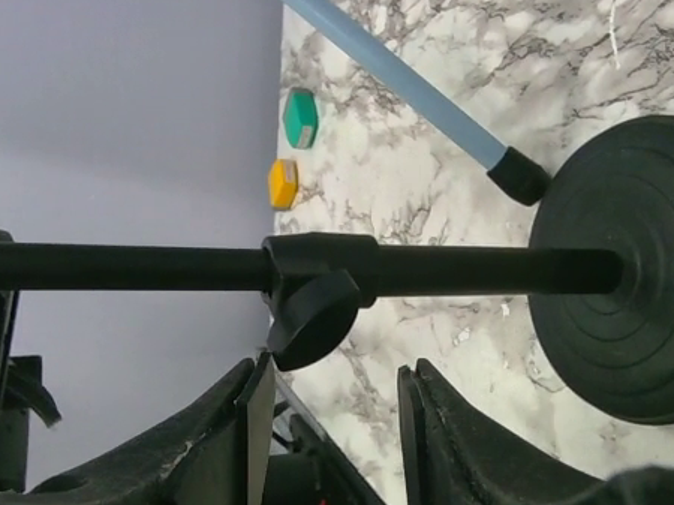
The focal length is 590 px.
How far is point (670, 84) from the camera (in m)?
0.212
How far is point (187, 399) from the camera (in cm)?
79.9
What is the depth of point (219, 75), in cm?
72.1
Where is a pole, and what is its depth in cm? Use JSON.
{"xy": [448, 270], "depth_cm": 18.0}
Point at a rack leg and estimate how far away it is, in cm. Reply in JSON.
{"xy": [388, 74], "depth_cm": 26.0}
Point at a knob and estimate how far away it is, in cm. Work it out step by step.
Location: (313, 309)
Edges: (271, 352), (356, 288)
Span in pixels = √((356 - 271)² + (352 - 288)²) = 106 px
Real span ≈ 2.7 cm
Depth = focal length · real span / span in pixels = 590 · 2.7 / 106 = 15.0 cm
